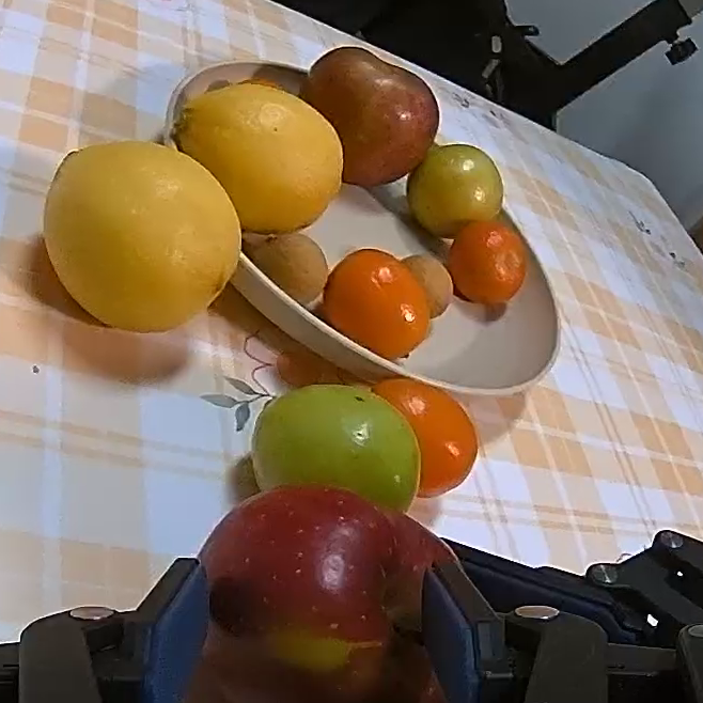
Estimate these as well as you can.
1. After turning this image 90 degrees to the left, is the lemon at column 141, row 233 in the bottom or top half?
Bottom.
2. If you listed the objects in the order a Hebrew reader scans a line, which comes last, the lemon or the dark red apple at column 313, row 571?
The lemon.
